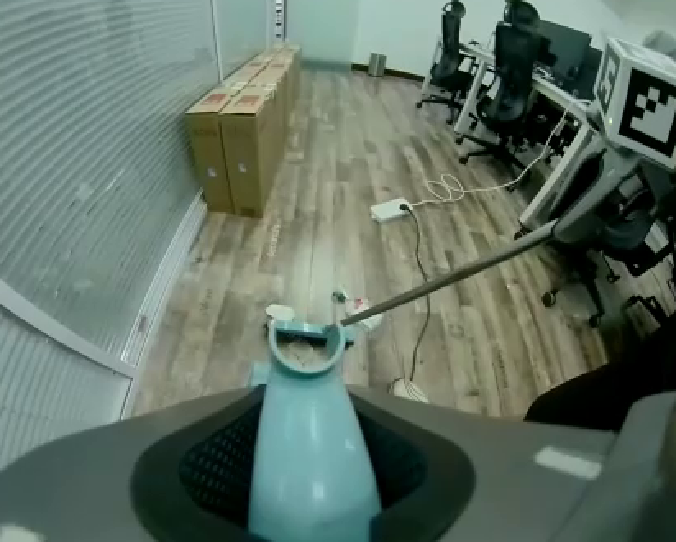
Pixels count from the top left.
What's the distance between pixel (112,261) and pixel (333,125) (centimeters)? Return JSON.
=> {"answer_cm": 174.2}
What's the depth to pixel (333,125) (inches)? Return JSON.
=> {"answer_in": 67.6}
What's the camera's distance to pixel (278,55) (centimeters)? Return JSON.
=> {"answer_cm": 138.9}
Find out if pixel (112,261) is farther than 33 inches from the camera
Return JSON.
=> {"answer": false}
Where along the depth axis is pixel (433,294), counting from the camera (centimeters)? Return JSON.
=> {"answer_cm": 95.7}
